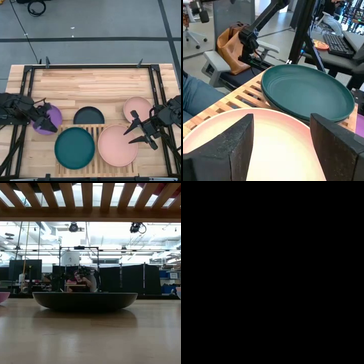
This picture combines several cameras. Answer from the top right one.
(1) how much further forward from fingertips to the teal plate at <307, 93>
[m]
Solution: Around 0.231 m forward.
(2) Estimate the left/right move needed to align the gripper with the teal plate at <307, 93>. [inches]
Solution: It's 2.8 in right.
